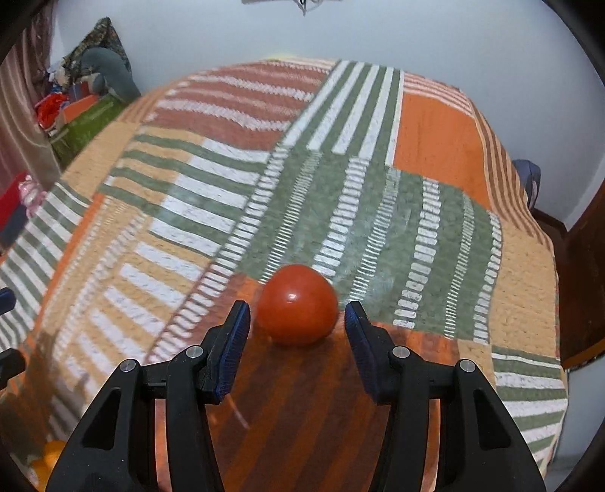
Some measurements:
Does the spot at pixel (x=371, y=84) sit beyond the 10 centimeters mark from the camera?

Yes.

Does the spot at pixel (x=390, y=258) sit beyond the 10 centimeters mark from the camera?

Yes.

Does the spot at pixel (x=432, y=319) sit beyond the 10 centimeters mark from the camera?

Yes.

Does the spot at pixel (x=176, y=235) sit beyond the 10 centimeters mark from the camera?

Yes.

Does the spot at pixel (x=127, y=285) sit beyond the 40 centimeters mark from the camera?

No.

